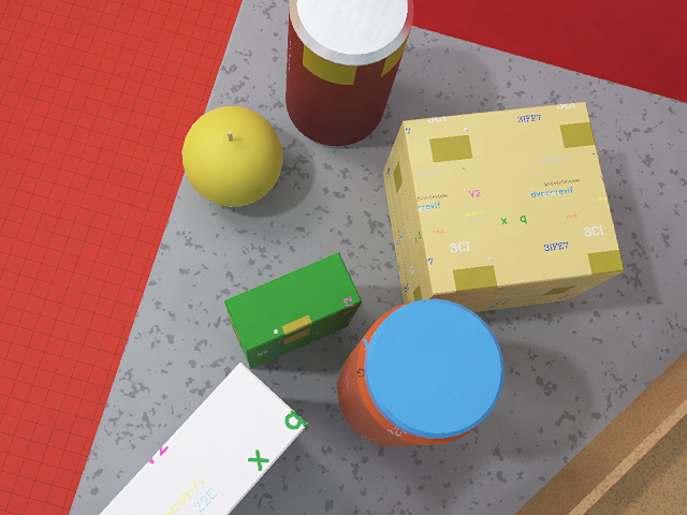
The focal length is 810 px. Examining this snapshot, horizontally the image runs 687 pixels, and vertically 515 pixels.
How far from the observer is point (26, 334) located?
1.28 meters

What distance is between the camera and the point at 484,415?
0.36m

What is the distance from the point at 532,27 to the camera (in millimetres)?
1053

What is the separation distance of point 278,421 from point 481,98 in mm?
320

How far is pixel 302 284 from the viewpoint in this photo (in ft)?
1.38

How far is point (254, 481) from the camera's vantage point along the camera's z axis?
29.9cm

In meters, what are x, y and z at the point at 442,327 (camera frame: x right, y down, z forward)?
(0.045, 0.032, 0.363)

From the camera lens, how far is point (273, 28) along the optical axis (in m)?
0.55

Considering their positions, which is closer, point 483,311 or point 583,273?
point 583,273

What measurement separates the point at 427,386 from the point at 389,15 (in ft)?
0.64

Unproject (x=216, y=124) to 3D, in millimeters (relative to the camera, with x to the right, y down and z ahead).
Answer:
(-74, -77, 470)

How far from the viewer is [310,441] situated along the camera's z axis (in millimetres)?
485

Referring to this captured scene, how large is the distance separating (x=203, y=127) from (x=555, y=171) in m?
0.20

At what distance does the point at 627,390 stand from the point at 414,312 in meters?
0.21

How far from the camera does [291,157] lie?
527 mm

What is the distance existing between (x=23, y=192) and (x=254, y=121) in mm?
981

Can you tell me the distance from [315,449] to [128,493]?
0.664ft

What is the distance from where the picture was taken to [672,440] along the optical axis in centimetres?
50.1

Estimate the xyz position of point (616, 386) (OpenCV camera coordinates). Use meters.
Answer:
(0.171, 0.081, 0.509)
